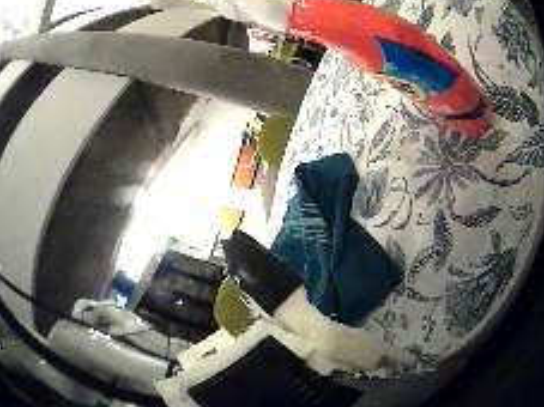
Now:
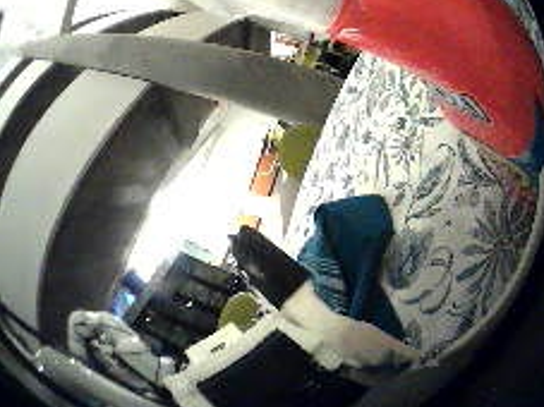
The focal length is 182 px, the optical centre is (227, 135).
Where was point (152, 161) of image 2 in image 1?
[135, 158]
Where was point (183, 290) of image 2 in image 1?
[173, 287]
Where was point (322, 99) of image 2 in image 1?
[298, 89]
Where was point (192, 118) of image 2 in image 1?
[173, 114]
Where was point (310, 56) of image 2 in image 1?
[286, 51]
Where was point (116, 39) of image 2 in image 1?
[96, 37]
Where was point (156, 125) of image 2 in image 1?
[138, 122]
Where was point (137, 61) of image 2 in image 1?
[118, 58]
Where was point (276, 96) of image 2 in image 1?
[255, 89]
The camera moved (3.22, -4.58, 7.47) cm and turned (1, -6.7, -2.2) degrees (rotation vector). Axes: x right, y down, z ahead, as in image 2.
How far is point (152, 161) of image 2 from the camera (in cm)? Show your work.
Match in image 1: (135, 158)
Lens distortion: too large to triangulate
Depth by eye ≈ 249.7 cm
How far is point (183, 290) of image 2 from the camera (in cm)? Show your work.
Match in image 1: (173, 287)
Lens distortion: too large to triangulate
Depth by eye ≈ 282.8 cm
